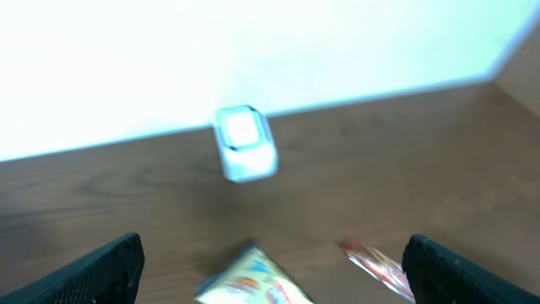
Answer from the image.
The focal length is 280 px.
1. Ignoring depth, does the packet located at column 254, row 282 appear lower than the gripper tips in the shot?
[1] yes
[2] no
1
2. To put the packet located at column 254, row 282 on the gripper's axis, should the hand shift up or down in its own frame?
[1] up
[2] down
2
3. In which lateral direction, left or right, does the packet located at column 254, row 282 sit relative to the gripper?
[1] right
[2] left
2
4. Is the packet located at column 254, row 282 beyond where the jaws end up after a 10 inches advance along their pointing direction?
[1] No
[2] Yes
1
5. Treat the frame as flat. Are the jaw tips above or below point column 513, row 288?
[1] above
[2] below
1
